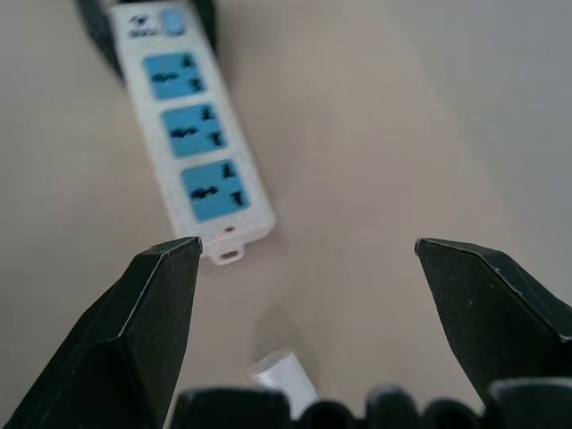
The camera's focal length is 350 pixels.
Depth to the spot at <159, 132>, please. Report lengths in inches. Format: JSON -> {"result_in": 8.1}
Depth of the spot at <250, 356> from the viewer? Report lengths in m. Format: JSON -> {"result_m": 0.210}
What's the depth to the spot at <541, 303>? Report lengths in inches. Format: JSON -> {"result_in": 2.5}
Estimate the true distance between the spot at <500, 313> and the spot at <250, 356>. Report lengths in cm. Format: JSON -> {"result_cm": 16.8}
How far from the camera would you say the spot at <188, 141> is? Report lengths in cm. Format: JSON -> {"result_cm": 20.9}
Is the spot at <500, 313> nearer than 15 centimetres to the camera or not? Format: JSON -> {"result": true}
